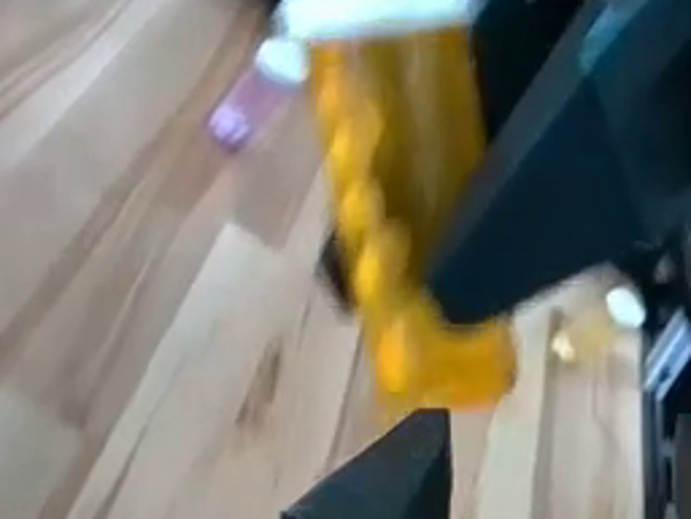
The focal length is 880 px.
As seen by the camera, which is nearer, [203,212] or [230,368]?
[230,368]

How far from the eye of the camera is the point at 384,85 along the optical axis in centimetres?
12.7

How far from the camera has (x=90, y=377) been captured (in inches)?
14.57

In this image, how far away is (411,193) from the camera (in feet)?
0.423

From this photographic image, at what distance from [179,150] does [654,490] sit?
0.361 m

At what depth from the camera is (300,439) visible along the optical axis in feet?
1.345

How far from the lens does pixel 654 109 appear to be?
128 mm

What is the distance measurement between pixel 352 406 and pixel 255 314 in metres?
0.065

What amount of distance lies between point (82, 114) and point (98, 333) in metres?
0.118

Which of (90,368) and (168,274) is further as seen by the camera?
(168,274)

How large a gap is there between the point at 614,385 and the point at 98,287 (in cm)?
35.3

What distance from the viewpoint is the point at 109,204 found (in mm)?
423

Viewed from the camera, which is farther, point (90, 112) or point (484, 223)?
point (90, 112)

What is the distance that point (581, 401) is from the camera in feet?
1.814

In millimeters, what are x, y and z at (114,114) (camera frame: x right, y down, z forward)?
(-109, -69, 454)

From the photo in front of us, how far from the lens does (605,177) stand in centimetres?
12.6

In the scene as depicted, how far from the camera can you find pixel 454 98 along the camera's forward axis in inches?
5.04

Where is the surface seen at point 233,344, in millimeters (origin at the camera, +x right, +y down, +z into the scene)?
(-50, 40, 419)

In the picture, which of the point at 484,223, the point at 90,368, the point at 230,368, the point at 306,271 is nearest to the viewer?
the point at 484,223

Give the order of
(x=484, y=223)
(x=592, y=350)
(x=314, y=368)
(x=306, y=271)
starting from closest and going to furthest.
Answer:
(x=484, y=223), (x=314, y=368), (x=306, y=271), (x=592, y=350)

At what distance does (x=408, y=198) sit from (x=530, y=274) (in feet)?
0.069

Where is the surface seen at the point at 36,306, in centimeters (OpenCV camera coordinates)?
(-12.0, 2.0, 37.3)

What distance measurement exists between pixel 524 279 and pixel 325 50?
1.70 inches
